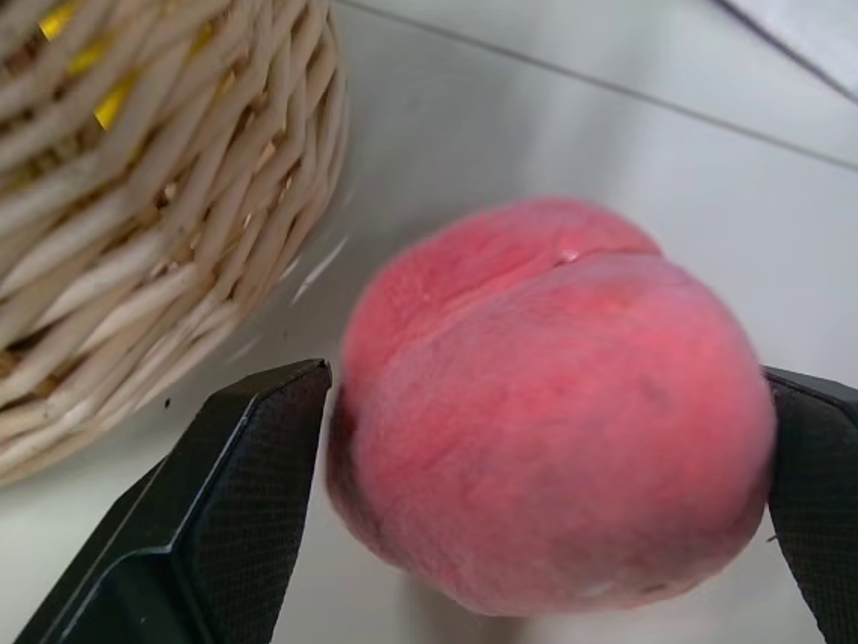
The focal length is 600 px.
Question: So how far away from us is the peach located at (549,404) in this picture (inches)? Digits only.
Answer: 2.8

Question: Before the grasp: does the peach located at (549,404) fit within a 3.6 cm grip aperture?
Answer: No.

